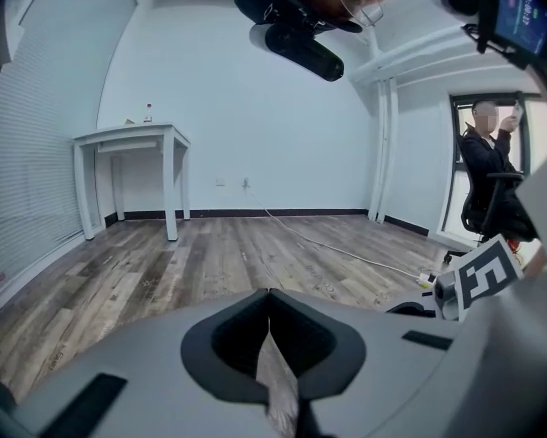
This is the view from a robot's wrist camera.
camera to the spot at pixel (142, 185) distance pls
In metres, please.
1.18
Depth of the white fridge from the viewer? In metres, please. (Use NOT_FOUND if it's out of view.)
NOT_FOUND
